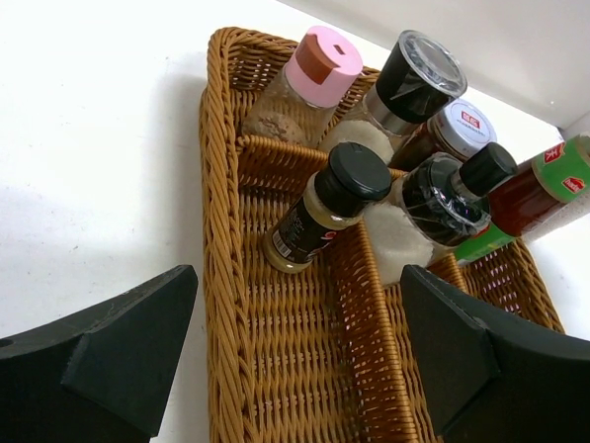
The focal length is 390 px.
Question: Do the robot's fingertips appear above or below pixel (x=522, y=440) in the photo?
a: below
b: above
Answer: b: above

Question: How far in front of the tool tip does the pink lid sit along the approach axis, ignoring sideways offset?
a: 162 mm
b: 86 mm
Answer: a: 162 mm

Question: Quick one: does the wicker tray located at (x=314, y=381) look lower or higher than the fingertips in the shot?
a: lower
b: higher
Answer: a: lower

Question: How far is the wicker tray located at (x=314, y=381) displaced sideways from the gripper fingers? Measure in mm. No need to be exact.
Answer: 9 mm right.

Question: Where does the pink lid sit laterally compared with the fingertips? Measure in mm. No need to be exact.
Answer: 14 mm right.

